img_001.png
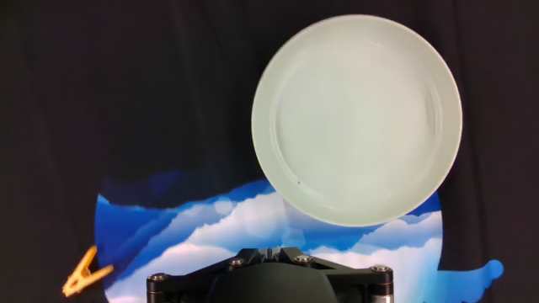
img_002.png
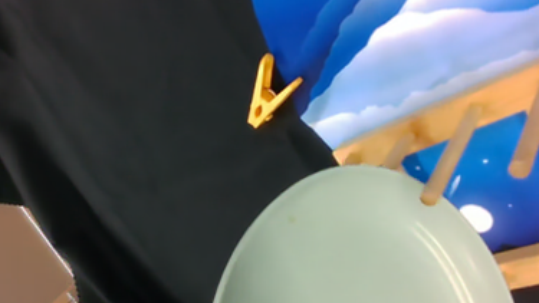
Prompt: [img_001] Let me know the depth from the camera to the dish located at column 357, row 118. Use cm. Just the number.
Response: 38.5

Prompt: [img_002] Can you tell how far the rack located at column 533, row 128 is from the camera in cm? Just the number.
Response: 32.8

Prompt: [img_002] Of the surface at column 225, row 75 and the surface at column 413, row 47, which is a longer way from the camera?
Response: surface at column 225, row 75

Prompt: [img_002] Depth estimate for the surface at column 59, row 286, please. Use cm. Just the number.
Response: 218.0

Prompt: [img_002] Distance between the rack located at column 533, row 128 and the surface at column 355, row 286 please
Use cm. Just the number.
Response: 14.4

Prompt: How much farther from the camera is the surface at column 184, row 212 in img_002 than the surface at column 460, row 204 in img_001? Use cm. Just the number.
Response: 19.0

